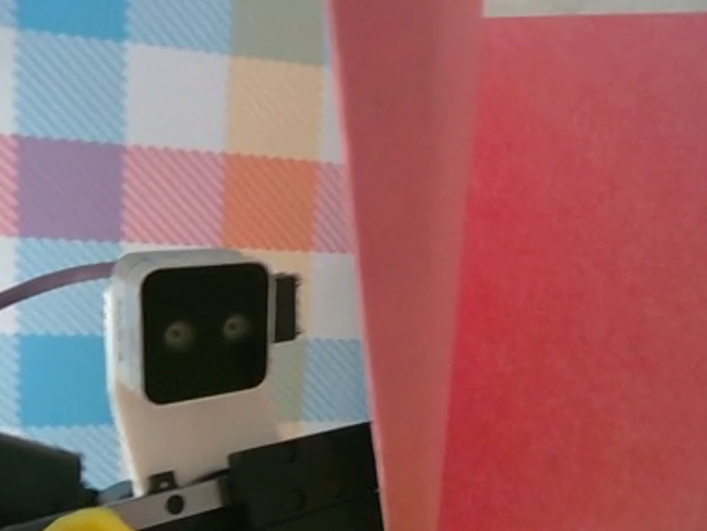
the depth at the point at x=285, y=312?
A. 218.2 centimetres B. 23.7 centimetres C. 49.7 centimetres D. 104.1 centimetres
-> B
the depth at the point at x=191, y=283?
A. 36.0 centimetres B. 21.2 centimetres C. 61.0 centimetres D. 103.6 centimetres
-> B
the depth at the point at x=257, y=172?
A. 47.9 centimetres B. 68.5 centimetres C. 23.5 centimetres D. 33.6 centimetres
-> B
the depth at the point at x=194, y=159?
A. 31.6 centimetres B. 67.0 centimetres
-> B
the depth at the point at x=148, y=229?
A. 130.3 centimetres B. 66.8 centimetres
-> B
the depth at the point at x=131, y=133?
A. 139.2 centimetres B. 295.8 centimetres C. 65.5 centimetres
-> C
